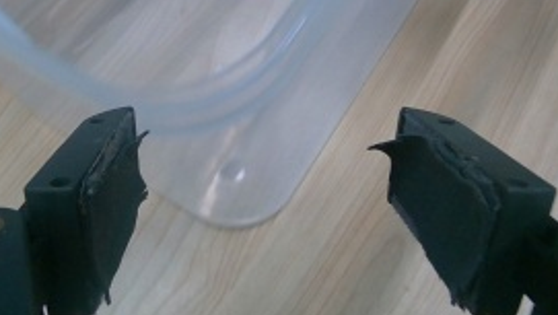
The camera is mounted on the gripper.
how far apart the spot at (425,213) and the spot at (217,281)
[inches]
about 4.4 inches

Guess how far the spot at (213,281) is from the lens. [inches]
about 7.3 inches

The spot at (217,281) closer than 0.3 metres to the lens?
yes

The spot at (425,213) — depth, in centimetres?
about 9.8 centimetres

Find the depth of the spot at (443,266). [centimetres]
about 9.1 centimetres

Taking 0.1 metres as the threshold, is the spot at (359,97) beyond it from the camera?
yes

